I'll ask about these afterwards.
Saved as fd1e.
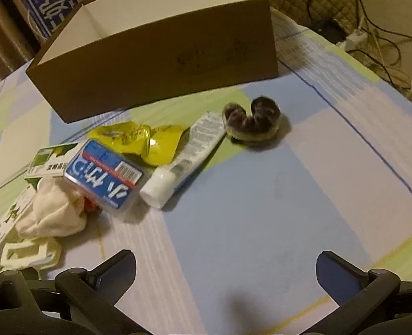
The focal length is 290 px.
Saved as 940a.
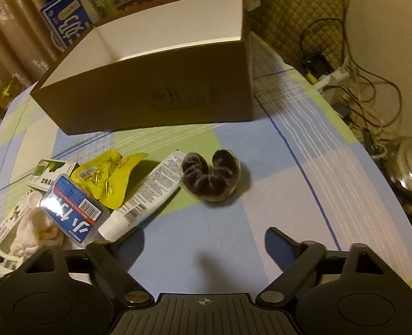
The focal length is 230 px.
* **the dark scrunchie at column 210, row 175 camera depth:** 8.6 inches
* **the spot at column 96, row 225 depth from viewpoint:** 9.1 inches
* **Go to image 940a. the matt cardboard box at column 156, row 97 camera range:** 10.9 inches
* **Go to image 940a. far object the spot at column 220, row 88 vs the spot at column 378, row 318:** the spot at column 220, row 88
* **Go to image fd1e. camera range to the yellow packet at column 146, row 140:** 12.8 inches
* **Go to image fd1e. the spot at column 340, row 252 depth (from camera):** 8.8 inches
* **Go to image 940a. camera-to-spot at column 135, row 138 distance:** 13.0 inches
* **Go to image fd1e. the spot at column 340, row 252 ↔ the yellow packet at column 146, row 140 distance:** 8.9 inches
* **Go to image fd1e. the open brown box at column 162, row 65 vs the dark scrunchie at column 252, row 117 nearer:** the dark scrunchie
